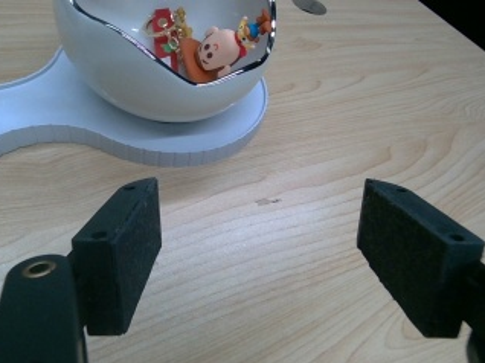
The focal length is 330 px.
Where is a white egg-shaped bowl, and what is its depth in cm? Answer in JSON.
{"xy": [105, 40], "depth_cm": 16.2}
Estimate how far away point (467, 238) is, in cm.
6.7
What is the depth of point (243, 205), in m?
0.225
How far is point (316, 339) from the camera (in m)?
0.182
